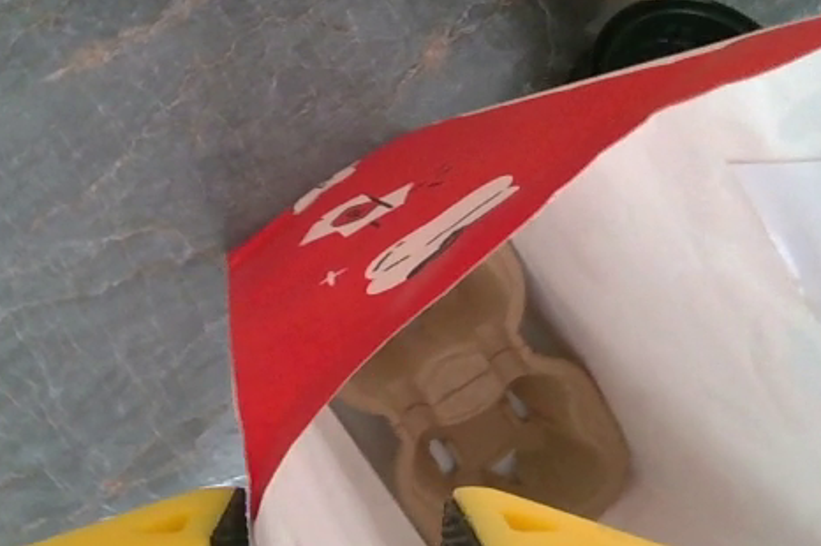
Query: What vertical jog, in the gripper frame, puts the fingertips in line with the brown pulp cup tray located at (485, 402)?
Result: down 5.4 inches
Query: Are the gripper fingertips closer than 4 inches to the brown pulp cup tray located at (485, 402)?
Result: nope
